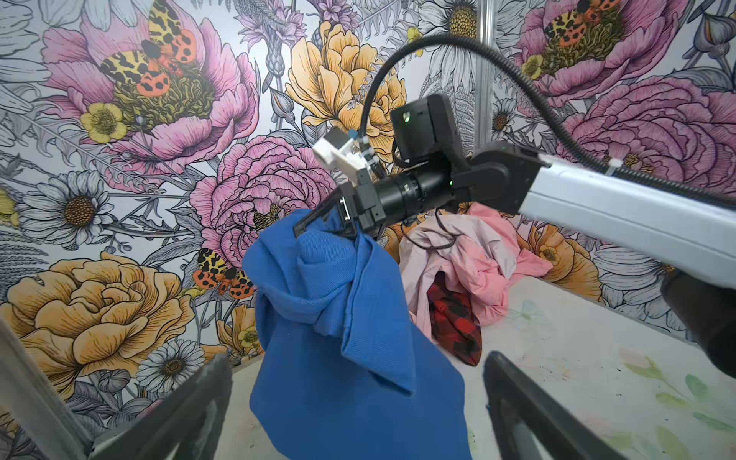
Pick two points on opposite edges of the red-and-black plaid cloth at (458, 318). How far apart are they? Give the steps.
Actual span ≈ 10.6 cm
Opposite edges: (431, 322), (475, 316)
Apparent span = sqrt((475 - 431)^2 + (322 - 316)^2) = 44 px
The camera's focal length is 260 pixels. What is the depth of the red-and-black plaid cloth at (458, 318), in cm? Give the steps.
Distance from the camera = focal length * actual span / apparent span = 260 * 10.6 / 44 = 62.6 cm
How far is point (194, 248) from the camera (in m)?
0.557
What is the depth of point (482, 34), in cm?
78.5
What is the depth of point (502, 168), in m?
0.263
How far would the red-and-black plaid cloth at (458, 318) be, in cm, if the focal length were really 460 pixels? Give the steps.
Distance from the camera = focal length * actual span / apparent span = 460 * 10.6 / 44 = 110.8 cm
